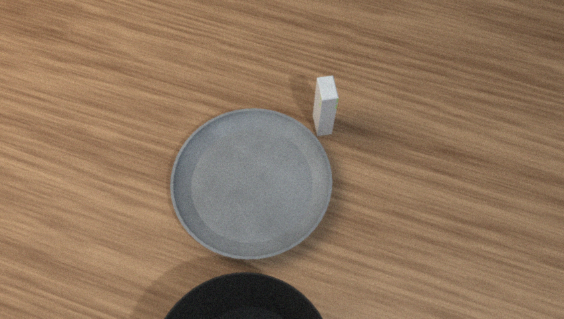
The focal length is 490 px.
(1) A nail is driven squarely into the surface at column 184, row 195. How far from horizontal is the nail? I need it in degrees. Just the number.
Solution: 57
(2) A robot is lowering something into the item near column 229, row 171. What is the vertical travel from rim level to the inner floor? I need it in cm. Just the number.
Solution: 1
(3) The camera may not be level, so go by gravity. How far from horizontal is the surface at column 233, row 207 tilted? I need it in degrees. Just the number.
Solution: 0
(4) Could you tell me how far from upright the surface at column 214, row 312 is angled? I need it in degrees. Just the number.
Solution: 18
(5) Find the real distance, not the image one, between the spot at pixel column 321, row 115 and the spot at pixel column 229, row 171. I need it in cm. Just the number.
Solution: 10
